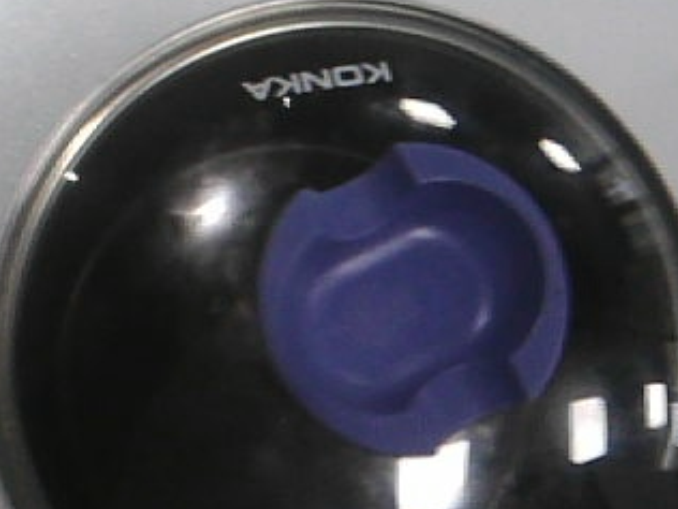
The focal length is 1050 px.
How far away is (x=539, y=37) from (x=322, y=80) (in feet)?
0.490

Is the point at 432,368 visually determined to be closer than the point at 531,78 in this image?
Yes

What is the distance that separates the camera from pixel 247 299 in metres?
0.228

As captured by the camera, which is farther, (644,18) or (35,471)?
(644,18)

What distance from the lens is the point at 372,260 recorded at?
0.653 ft

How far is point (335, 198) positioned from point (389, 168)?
0.53 inches

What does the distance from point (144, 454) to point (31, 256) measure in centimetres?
5.1

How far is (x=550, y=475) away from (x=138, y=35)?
198 millimetres

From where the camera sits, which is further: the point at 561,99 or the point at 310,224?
the point at 561,99

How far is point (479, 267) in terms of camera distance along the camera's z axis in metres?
0.204

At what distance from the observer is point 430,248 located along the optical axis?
0.204 m

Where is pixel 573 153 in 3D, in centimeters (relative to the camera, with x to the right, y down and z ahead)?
(5.7, -2.4, 26.1)

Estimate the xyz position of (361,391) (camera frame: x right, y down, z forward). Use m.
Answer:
(0.004, 0.025, 0.193)

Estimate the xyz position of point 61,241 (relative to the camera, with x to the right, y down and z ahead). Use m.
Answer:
(-0.062, -0.003, 0.235)

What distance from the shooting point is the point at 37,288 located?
233mm

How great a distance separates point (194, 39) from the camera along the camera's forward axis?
25.2 centimetres

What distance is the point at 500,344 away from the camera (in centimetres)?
20.2

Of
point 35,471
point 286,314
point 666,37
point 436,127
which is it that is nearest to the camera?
point 286,314

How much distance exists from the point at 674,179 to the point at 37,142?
0.700 feet

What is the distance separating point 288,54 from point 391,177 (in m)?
0.058

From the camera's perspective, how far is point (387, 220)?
203 millimetres

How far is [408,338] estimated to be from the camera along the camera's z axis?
0.652ft

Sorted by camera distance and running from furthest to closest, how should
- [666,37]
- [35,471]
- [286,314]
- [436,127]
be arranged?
[666,37]
[436,127]
[35,471]
[286,314]
